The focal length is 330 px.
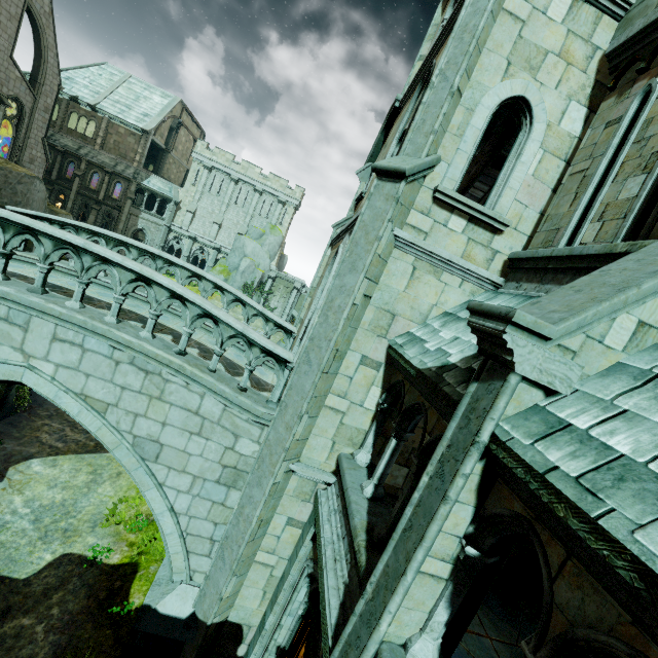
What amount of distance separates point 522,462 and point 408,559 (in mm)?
1488

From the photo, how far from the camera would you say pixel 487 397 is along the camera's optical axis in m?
2.91

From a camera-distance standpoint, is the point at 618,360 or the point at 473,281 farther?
the point at 473,281

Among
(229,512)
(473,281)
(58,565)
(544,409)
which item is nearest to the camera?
(544,409)

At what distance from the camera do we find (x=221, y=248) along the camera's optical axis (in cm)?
4181

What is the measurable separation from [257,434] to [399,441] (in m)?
2.91

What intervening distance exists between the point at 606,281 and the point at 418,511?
8.85ft

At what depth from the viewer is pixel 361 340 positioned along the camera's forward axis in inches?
241

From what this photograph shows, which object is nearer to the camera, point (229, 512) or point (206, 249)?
point (229, 512)

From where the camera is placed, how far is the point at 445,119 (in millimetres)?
5438

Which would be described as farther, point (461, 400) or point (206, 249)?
point (206, 249)

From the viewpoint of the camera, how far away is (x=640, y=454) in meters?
1.99

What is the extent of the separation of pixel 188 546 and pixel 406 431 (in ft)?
17.7

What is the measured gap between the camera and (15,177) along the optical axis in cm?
1243

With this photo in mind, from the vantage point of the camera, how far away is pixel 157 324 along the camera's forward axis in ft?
26.2

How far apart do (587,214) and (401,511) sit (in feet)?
16.1

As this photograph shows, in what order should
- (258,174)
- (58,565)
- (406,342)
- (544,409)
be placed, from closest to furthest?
(544,409) → (406,342) → (58,565) → (258,174)

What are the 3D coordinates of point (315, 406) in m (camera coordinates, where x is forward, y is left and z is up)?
(6.09, 0.26, -1.44)

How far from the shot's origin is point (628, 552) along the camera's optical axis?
5.42 ft

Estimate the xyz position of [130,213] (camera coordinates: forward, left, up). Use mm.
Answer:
(37531, 22695, 13195)

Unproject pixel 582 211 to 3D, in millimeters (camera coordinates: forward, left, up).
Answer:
(4910, -3782, 1757)

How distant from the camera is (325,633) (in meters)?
4.02

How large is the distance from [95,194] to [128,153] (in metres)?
5.92
